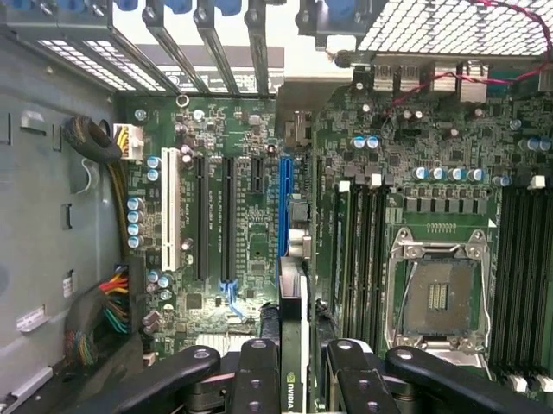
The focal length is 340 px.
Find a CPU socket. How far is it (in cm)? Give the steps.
Location: (438, 279)
Opposite edges: (387, 295), (487, 298)
Span in pixels = √((487 - 387)² + (298 - 295)²) = 100 px
Real span ≈ 7.3 cm
Distance = focal length · real span / span in pixels = 340 · 7.3 / 100 = 24.8 cm
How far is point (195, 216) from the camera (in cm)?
24.7
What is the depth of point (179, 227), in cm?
24.6
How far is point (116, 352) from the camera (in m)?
0.200
